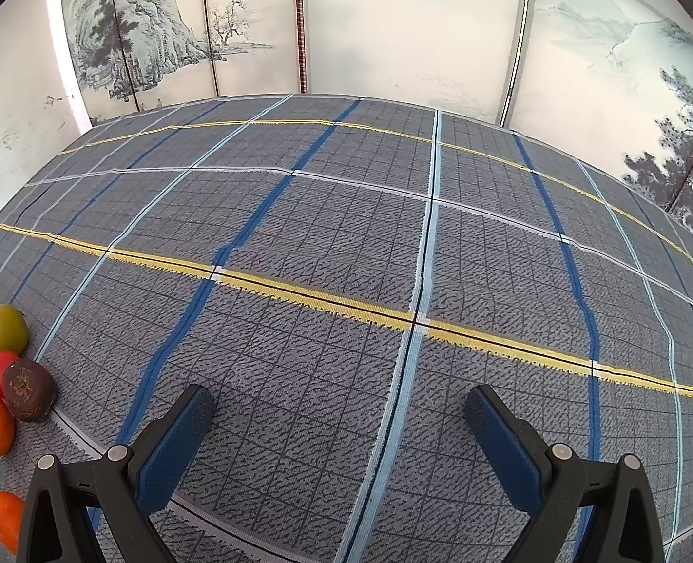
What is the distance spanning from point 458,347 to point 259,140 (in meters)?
0.254

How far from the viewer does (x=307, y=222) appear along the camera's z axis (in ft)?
0.580

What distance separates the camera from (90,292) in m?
0.141

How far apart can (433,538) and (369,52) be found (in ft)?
2.558

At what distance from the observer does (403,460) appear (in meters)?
0.094

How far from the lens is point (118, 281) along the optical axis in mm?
147

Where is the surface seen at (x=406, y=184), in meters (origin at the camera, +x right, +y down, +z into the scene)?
(0.044, -0.070, 0.207)

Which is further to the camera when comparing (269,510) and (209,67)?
(209,67)

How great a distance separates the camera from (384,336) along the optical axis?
0.421 feet

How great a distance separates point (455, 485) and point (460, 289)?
0.094 m

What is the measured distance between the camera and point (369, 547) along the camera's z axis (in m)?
0.073

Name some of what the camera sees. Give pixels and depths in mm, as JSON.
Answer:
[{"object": "grey plaid tablecloth", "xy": [341, 242], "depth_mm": 165}]

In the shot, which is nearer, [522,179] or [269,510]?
[269,510]

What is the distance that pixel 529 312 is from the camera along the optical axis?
13.7 cm

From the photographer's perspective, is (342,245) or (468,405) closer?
(468,405)

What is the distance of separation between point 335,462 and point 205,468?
0.050m

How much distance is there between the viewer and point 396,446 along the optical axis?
0.322ft

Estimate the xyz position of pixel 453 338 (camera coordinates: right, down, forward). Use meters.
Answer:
(0.048, 0.025, 0.128)
